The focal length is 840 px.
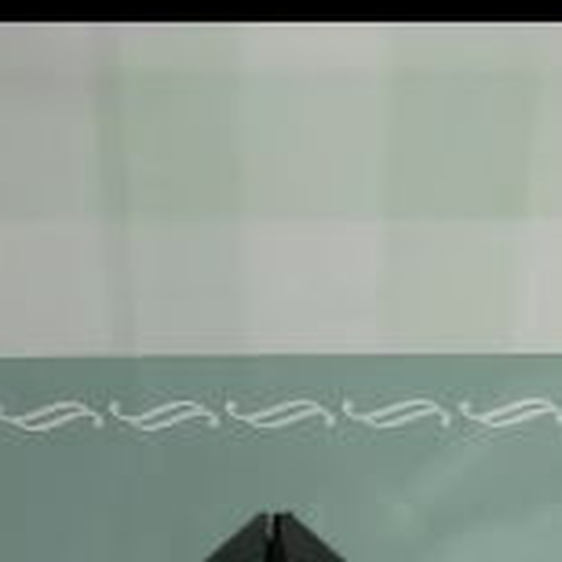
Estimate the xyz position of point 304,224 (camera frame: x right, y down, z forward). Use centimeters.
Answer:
(0.7, -1.6, 24.9)

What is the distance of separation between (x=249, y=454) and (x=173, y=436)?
26mm

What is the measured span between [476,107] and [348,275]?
5.9cm

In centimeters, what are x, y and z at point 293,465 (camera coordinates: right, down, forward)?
(0.4, 6.0, 26.9)

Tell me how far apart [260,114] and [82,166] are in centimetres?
5.3

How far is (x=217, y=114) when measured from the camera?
24.1 centimetres

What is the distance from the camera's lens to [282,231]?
25.0cm

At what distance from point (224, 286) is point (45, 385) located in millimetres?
64

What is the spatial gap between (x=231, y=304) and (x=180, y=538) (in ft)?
0.27

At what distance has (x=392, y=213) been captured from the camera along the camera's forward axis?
249mm

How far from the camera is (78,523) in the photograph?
27.1 cm

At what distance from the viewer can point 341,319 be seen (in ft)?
0.84

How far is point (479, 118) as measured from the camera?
0.800 ft

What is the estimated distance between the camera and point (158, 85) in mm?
239

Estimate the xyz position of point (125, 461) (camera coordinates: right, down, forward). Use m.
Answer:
(-0.050, 0.058, 0.265)

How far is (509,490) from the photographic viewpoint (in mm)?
273

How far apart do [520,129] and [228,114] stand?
83mm

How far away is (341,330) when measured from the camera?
258mm
